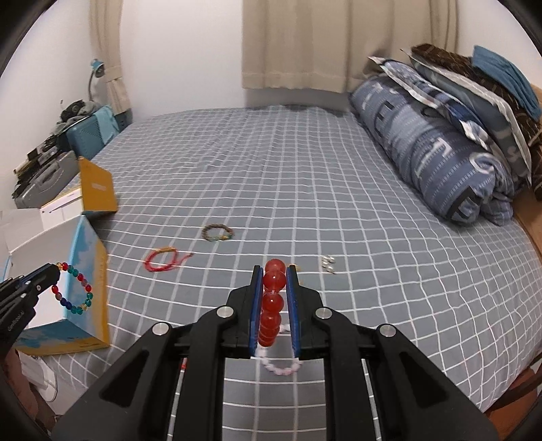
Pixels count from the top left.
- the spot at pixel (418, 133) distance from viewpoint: 485 millimeters
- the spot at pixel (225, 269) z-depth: 351 millimeters
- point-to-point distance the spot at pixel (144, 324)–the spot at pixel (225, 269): 178 millimeters
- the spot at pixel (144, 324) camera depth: 259 millimeters
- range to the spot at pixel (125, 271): 330 millimeters
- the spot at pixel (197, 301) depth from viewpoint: 301 millimeters
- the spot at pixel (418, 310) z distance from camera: 272 millimeters
